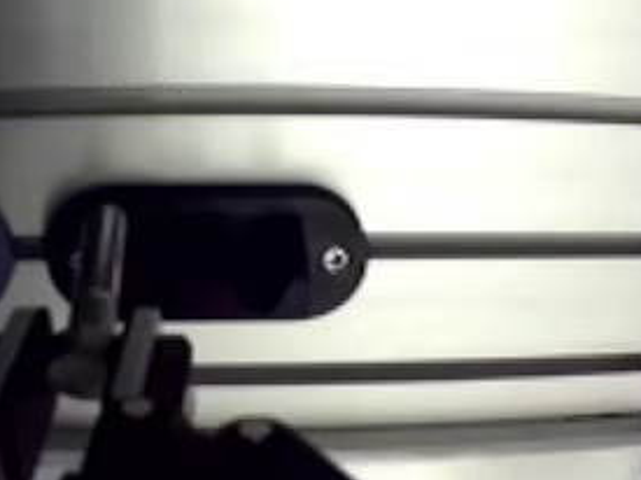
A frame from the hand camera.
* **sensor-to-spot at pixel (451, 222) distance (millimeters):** 300
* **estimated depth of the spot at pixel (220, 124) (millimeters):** 277
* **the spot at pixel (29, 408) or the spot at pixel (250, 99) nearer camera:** spot at pixel (29, 408)
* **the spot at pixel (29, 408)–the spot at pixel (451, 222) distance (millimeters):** 181
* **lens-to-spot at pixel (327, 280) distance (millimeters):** 289
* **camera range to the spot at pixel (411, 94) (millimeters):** 288
